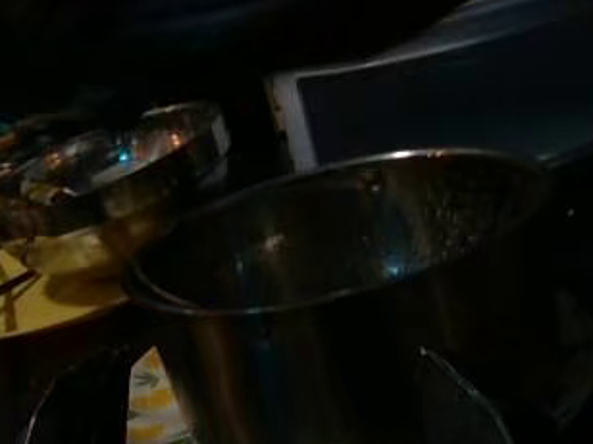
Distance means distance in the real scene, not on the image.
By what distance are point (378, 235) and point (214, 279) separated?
0.070 metres

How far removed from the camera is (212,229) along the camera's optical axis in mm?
319

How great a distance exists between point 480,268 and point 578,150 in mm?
284

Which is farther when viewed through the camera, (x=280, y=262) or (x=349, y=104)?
(x=349, y=104)

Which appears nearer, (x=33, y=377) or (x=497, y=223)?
(x=497, y=223)

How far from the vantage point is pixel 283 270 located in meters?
0.330

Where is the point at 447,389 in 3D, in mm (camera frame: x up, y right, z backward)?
(-21, 19, -101)

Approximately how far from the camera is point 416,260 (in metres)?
0.321

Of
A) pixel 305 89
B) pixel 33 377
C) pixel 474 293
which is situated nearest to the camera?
pixel 474 293

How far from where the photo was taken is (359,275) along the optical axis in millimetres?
331

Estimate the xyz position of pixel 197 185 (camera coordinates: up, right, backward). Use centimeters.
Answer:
(2.3, -5.9, -45.8)

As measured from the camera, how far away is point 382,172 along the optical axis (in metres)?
0.323

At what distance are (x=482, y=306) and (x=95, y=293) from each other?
0.282 m

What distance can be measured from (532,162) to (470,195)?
29 millimetres

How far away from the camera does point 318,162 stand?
52.3 centimetres

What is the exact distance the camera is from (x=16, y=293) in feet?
1.567

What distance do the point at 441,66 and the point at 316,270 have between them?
0.674 feet

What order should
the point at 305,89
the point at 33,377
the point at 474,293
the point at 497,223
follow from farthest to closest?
the point at 305,89 → the point at 33,377 → the point at 497,223 → the point at 474,293

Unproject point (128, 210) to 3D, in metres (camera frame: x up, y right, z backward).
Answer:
(0.008, -0.094, -0.430)

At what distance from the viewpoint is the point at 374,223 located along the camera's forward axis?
327mm

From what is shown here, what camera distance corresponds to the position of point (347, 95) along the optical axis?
1.669ft

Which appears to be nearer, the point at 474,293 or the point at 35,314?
the point at 474,293

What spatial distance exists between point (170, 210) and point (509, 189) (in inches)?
8.53
